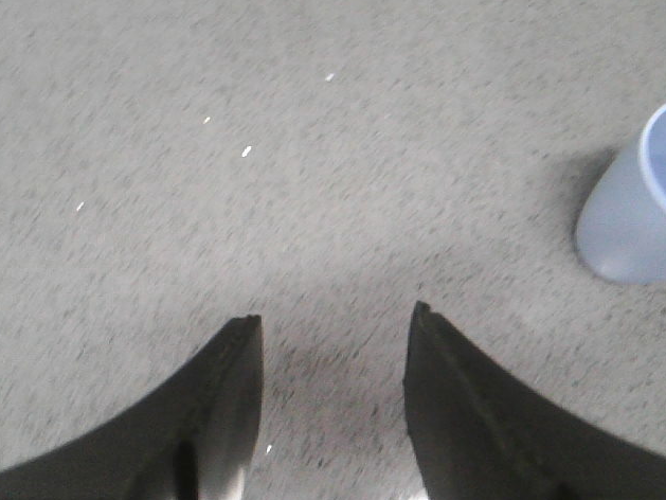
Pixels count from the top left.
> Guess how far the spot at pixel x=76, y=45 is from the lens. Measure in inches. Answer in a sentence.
Seen from the camera, the spot at pixel x=76, y=45 lies at a depth of 15in.
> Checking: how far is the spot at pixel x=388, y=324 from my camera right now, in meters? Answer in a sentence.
The spot at pixel x=388, y=324 sits 0.31m from the camera.
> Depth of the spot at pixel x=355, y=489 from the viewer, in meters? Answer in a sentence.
The z-distance from the camera to the spot at pixel x=355, y=489 is 0.28m.
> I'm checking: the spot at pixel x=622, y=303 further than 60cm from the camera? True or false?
False.
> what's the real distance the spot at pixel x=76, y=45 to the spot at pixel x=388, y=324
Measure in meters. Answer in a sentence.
The segment joining the spot at pixel x=76, y=45 and the spot at pixel x=388, y=324 has a length of 0.30m.
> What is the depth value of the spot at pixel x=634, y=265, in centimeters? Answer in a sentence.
The spot at pixel x=634, y=265 sits 28cm from the camera.
